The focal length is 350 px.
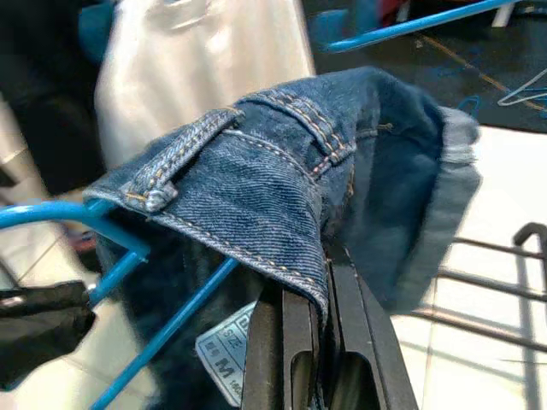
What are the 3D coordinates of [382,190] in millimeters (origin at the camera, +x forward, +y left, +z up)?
(144, -45, 4)

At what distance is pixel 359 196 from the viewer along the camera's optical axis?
136mm

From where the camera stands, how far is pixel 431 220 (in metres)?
0.138

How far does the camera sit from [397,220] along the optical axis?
145mm

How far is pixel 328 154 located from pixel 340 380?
68 millimetres

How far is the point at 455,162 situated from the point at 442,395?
746 millimetres

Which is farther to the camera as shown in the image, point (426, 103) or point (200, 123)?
point (426, 103)

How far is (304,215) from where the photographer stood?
0.085 meters

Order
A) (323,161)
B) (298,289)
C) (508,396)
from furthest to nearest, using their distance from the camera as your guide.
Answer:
(508,396) → (323,161) → (298,289)

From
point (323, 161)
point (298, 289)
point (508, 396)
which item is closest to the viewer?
point (298, 289)

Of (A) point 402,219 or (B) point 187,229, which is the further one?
(A) point 402,219

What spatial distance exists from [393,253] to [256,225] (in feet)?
0.285

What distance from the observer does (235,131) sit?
0.327 feet

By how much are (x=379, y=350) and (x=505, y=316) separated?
89.9cm

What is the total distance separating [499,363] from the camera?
72.3cm

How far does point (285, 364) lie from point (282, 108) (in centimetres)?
7.4

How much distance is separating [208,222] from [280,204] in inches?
0.72

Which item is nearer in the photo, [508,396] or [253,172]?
[253,172]

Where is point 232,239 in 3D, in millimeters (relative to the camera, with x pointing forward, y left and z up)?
(79, 10, -9)

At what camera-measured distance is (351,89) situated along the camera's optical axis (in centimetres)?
13.0

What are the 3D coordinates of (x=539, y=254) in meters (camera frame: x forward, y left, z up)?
(0.782, -0.605, -0.124)

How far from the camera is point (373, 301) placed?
0.077m

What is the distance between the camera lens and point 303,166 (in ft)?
0.338
